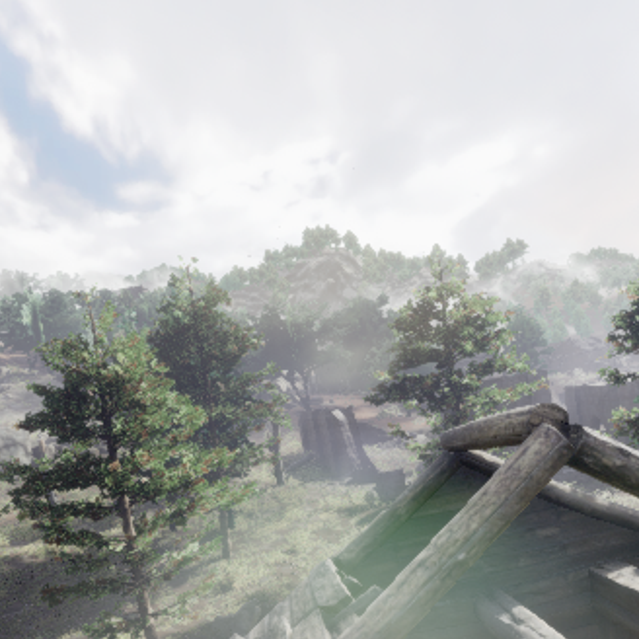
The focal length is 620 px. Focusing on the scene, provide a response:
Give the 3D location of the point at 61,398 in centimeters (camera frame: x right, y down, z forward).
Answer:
(-597, 196, 1471)

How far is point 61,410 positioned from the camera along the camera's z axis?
14156 millimetres

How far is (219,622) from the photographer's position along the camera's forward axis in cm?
1818

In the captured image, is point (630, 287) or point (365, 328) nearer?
point (630, 287)

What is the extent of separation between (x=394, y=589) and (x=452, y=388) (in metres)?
18.5

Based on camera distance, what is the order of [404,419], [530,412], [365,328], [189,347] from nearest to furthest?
1. [530,412]
2. [189,347]
3. [404,419]
4. [365,328]

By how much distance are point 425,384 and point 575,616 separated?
1501 cm

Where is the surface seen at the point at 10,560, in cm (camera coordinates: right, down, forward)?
(-1360, 1081, 2699)

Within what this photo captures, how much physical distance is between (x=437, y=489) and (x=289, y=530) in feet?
63.5

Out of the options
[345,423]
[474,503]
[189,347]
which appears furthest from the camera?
[345,423]

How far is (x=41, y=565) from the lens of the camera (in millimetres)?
25856

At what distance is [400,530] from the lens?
10267 mm

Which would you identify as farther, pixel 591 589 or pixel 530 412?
pixel 591 589

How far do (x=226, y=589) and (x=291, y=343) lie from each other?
5158 cm

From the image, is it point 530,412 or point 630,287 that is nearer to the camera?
point 530,412

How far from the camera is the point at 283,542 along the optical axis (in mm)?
26522

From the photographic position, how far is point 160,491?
589 inches

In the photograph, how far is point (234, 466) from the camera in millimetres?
26910

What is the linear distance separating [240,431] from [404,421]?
3358 centimetres

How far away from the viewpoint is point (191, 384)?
24640mm

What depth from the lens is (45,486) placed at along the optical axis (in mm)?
13366

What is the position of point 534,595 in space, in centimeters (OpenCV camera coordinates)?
(374, 481, 1002)

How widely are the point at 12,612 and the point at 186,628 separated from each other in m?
7.31
